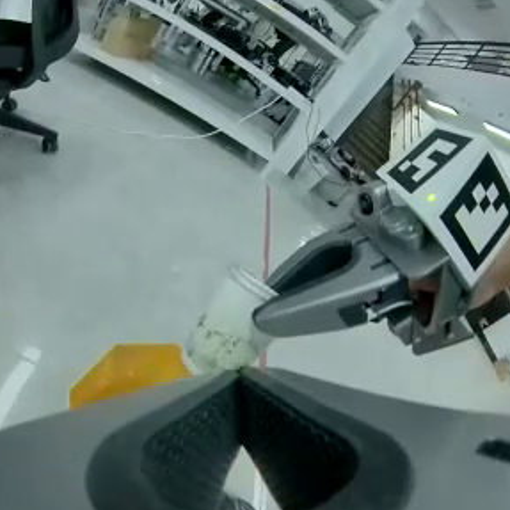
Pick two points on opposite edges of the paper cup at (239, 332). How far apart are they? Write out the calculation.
Actual size ~ 5.7 cm
Endpoints: (207, 313), (266, 349)
Apparent size = sqrt((266 - 207)**2 + (349 - 313)**2) = 69 px
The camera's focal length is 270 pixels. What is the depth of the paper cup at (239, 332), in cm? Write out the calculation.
Distance = focal length * actual size / apparent size = 270 * 5.7 / 69 = 22.3 cm
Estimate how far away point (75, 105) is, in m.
1.28
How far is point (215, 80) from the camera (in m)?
2.67
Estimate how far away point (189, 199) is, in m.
1.25
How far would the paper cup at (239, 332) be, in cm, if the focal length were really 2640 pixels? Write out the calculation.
Distance = focal length * actual size / apparent size = 2640 * 5.7 / 69 = 218.1 cm
